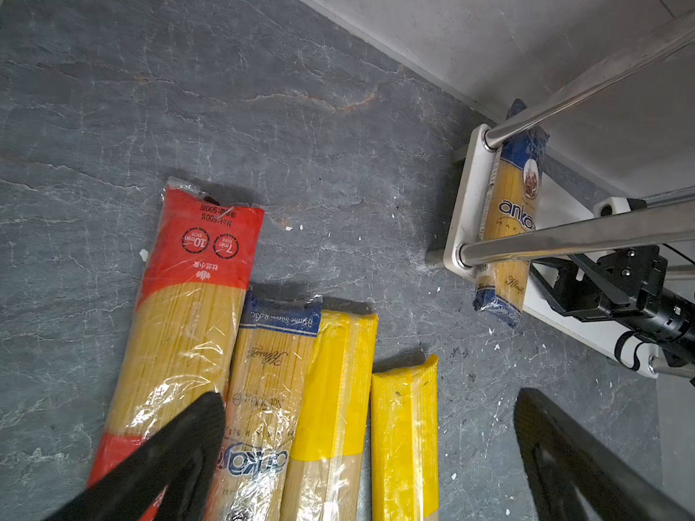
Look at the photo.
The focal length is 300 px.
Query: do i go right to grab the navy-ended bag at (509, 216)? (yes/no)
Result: Yes.
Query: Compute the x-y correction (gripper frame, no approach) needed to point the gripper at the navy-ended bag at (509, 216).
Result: Move 168 mm to the right and 50 mm down.
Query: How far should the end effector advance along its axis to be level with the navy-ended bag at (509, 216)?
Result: It's 266 mm.
